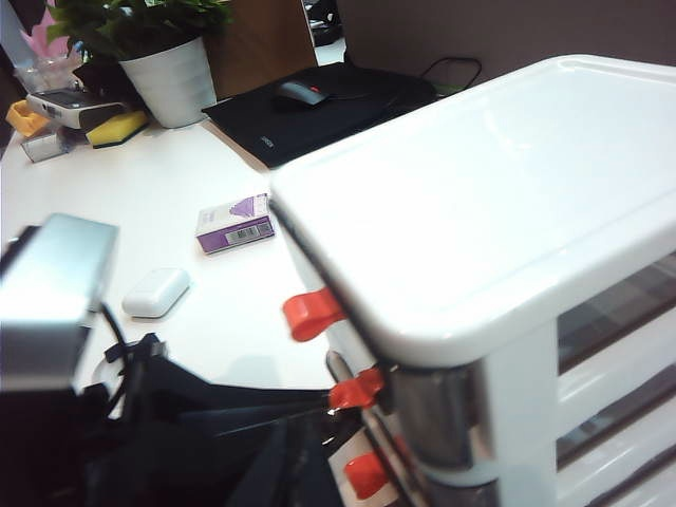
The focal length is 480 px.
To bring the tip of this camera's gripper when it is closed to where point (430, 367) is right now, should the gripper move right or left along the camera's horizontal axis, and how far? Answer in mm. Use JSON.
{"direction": "right", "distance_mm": 29}

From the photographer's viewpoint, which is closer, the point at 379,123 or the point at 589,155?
the point at 589,155

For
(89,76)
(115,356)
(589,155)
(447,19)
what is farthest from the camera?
(89,76)

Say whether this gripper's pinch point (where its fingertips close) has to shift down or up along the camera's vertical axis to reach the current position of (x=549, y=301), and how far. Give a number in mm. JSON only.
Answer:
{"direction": "up", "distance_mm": 26}

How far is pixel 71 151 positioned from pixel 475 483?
1.033m

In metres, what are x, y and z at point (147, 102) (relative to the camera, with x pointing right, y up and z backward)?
(-0.371, 0.281, -0.910)

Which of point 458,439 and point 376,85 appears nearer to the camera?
point 458,439

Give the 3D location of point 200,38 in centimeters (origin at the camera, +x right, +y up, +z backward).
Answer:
(-26.4, 39.1, -88.5)

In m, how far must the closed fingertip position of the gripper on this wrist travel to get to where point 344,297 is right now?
0.046

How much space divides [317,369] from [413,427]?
20.0 cm

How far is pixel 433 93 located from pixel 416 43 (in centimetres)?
7.6

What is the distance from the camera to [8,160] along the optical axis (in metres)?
1.019

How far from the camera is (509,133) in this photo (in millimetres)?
186

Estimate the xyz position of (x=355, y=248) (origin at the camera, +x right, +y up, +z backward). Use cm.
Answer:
(0.3, 0.1, -14.4)

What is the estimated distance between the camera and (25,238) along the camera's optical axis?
143 mm

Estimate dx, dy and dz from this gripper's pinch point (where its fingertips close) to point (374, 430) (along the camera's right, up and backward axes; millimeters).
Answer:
(22, -42, -117)

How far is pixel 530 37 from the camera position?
510 mm

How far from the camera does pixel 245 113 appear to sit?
793mm

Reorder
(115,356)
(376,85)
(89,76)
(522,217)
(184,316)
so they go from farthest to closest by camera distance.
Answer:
1. (89,76)
2. (376,85)
3. (184,316)
4. (115,356)
5. (522,217)

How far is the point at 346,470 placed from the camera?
0.734ft

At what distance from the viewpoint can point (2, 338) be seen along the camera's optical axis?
120mm

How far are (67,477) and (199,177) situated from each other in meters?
0.558

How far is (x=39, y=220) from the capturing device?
68.0cm

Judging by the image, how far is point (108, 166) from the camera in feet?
2.672

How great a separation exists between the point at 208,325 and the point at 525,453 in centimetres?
30.2

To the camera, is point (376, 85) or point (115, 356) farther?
point (376, 85)

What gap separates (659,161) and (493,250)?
0.063 metres
